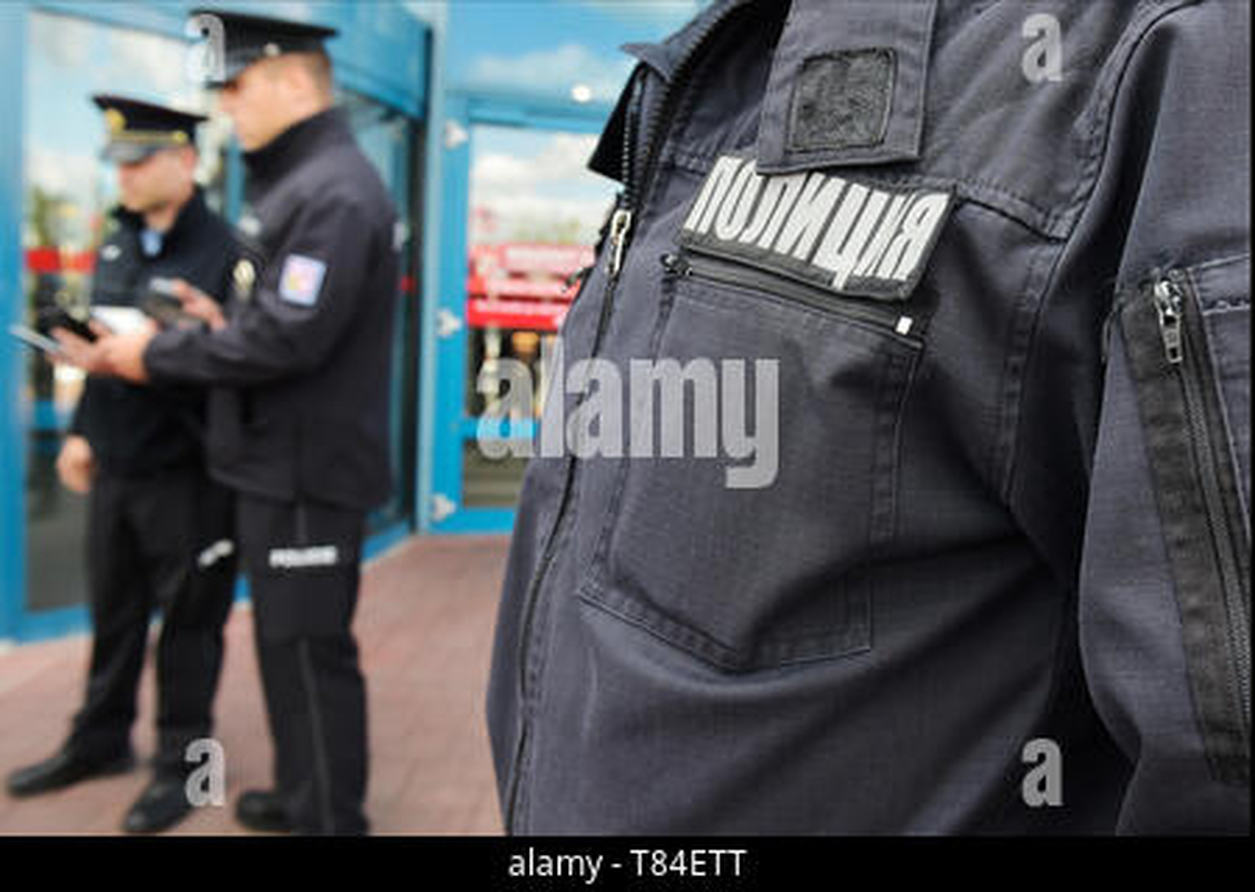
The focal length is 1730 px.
Camera distance of the dark uniform trousers @ (310, 656) in cm? Spell it out.
Three hundred ninety-two centimetres.
Quick one: the police officer in dark uniform @ (299, 405) or the surface at (815, 603), which is farther out from the camera?
The police officer in dark uniform @ (299, 405).
how far away is the surface at (1186, 324) from the camera in this shot
Give it in cm. Spell it out.
Two hundred centimetres.
Guess how far the surface at (966, 659) is from the lens. Give it in cm. Spell it out.
Two hundred sixteen centimetres.
Say the depth of the surface at (112, 734). Give it in cm. Spell it out.
Four hundred forty-seven centimetres.
